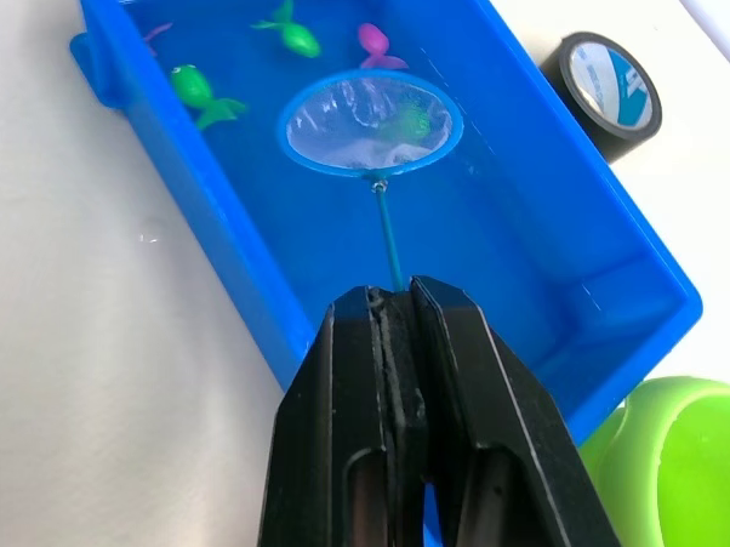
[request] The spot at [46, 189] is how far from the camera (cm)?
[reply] 23.0 centimeters.
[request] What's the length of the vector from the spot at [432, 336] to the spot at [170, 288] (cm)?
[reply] 19.6 centimeters.
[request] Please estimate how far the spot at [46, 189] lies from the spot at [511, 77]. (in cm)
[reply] 25.8 centimeters.
